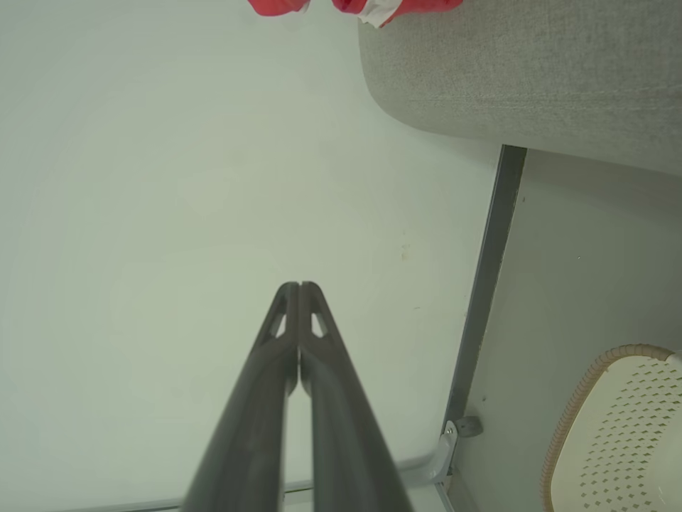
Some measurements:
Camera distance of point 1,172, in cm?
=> 46.7 cm
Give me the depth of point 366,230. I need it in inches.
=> 25.2 in
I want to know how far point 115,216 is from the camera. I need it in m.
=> 0.531 m
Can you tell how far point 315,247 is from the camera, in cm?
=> 63.0 cm
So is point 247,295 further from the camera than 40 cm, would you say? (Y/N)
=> Y
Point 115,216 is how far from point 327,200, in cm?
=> 34.7 cm
